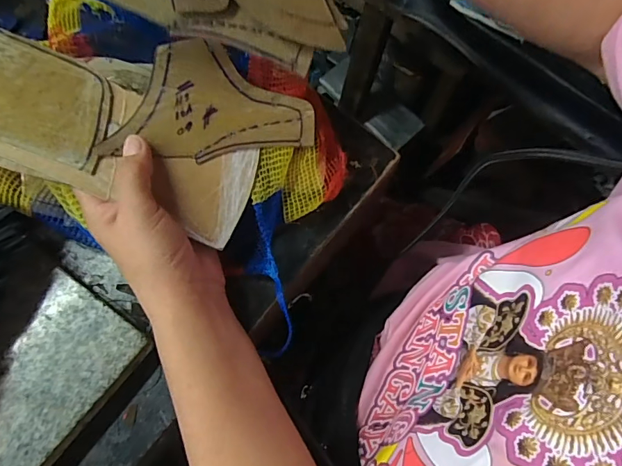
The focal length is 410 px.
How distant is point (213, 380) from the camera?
9.38 inches

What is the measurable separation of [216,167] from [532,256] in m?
0.22

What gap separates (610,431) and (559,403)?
0.03 m

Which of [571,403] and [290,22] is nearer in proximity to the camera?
[571,403]

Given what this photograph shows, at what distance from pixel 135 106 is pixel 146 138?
0.072ft

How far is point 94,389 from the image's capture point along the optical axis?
0.831 feet

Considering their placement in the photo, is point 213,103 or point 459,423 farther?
point 213,103

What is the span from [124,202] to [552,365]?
0.848ft

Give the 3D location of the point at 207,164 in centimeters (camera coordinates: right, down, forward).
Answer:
(-7.1, -4.5, 28.4)

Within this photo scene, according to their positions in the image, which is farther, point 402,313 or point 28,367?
point 402,313

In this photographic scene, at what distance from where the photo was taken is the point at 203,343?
24.4 cm

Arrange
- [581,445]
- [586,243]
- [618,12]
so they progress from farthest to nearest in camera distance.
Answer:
[618,12] → [586,243] → [581,445]

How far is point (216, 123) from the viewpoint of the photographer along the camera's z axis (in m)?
0.29

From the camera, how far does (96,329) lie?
0.27 metres

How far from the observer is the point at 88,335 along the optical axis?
0.875ft

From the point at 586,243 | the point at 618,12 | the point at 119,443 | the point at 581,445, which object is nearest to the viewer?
the point at 581,445

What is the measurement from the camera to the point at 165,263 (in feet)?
0.80

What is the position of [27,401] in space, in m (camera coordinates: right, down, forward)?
(-0.181, 0.108, 0.249)

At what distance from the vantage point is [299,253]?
1.020 ft

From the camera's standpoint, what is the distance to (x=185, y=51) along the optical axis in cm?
28.3

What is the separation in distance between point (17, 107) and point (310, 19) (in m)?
0.19

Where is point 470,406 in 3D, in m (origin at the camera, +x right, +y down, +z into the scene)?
(0.102, 0.111, 0.253)

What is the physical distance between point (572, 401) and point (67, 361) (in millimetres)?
296
